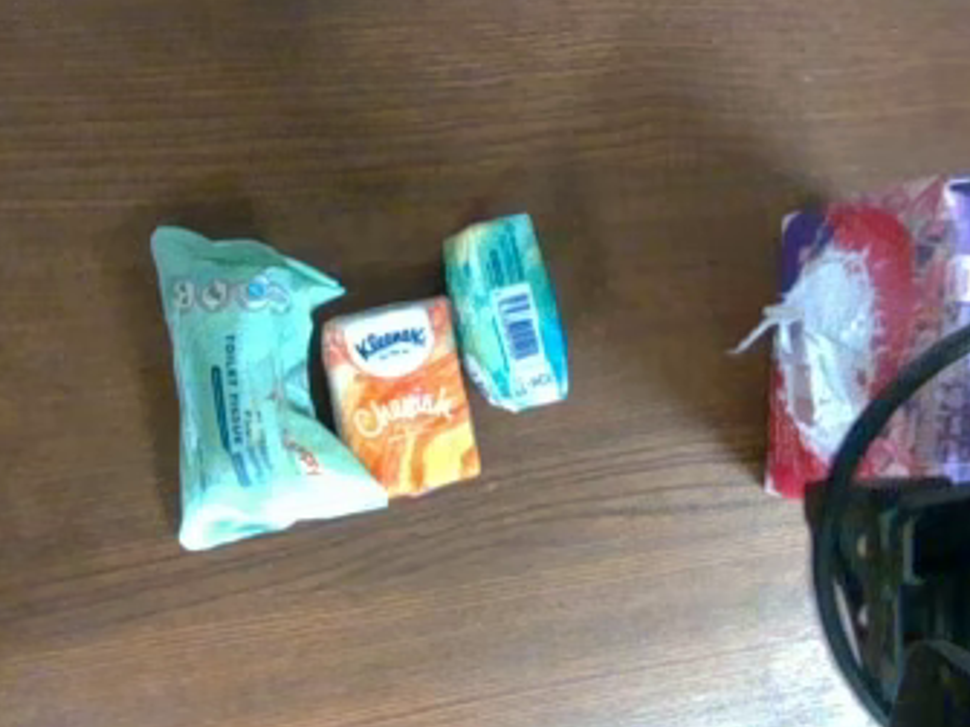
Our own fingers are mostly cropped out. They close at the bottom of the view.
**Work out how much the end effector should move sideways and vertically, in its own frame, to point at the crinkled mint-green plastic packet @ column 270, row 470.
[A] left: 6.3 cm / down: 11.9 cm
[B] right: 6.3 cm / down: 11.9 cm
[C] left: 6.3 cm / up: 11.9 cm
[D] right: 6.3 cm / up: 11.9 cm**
A

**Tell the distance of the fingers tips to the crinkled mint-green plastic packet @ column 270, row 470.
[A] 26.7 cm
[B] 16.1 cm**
A

